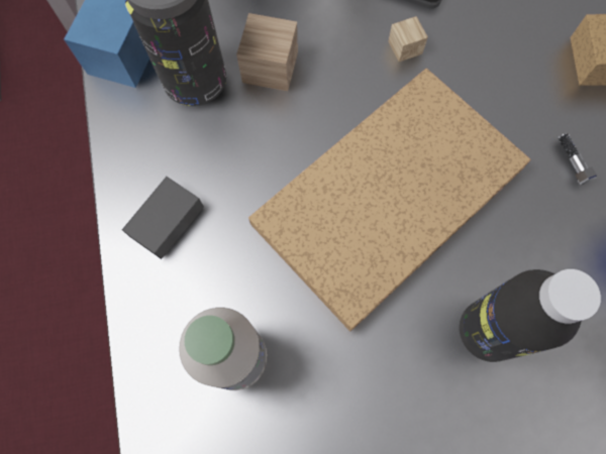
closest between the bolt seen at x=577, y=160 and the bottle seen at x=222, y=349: The bottle.
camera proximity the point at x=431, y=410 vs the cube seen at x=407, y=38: The point at x=431, y=410.
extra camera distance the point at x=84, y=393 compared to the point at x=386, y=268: 89 centimetres.
